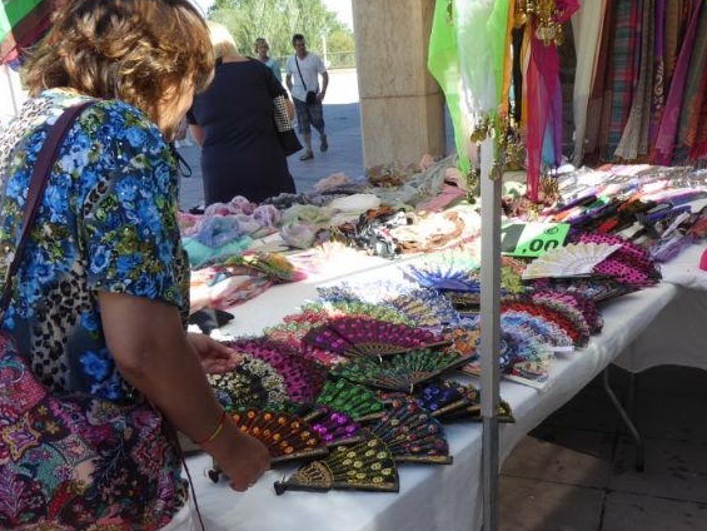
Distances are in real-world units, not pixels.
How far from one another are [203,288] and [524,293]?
1.14 m

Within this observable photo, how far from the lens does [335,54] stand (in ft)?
136

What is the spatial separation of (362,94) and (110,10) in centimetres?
569

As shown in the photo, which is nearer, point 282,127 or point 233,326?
point 233,326

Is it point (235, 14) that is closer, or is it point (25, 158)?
point (25, 158)

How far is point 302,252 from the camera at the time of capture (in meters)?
3.04

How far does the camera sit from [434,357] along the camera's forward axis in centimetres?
180

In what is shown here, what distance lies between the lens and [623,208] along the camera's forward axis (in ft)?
10.6

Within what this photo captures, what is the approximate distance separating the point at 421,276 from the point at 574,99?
3477 millimetres

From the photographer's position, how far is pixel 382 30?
6.24 metres

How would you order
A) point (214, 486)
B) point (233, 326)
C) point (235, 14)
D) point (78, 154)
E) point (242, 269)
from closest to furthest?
point (78, 154)
point (214, 486)
point (233, 326)
point (242, 269)
point (235, 14)

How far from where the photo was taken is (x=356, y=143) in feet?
44.0

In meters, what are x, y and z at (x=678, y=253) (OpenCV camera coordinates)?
(1.33, -0.05, 2.76)

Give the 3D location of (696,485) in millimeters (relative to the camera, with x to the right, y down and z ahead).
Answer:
(1391, 890, 2674)

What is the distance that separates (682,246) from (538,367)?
1370 mm

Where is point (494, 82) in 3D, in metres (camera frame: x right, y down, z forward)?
(0.27, -0.35, 1.32)

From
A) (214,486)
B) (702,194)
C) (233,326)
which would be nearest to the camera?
(214,486)

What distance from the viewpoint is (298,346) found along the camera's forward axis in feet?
6.32

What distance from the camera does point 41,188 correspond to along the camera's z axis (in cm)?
98

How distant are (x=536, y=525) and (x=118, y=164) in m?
2.17

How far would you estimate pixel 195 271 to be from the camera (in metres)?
2.73

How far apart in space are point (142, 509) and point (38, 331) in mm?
306

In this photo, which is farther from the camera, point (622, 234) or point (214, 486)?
point (622, 234)
